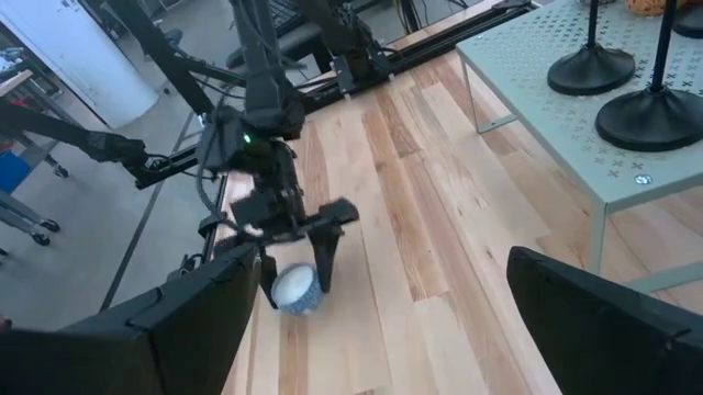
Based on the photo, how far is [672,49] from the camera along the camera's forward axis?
31.4 cm

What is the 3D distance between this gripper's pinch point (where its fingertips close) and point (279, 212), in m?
0.307

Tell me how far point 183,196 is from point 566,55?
102.14 inches

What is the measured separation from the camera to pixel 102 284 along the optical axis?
218.0 centimetres

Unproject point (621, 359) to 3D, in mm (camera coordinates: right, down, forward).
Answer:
(52, 31, 68)

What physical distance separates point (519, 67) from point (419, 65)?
0.435 meters

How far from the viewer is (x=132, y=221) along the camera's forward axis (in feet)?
8.450

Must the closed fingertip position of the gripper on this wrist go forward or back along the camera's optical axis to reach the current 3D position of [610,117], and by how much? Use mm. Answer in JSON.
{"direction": "forward", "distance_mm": 165}

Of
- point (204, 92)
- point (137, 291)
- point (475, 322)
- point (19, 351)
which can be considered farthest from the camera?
point (137, 291)

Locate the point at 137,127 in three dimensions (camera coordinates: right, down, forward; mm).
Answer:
(-2219, -744, 3688)

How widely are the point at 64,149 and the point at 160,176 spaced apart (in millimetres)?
4681

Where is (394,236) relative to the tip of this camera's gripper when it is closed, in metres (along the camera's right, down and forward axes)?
(0.049, 0.032, 0.379)

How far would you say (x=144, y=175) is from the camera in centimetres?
88.2

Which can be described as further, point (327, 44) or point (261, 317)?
point (327, 44)

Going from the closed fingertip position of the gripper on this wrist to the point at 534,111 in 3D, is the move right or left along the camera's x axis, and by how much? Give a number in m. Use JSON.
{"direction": "right", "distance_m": 0.158}

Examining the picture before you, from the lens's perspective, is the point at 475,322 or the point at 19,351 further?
the point at 475,322

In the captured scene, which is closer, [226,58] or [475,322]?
[475,322]

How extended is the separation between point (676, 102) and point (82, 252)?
10.420ft

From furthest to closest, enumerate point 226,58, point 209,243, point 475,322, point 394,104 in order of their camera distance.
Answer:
point 226,58
point 394,104
point 209,243
point 475,322

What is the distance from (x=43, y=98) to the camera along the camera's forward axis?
330.7 cm

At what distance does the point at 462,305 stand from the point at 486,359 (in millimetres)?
59

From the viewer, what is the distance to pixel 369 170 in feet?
1.988

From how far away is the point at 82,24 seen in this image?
330.2 centimetres

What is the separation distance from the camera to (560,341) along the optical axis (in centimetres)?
8.4

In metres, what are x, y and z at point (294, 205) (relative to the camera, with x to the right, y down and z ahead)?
(-0.065, 0.007, 0.412)

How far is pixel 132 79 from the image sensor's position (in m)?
3.736
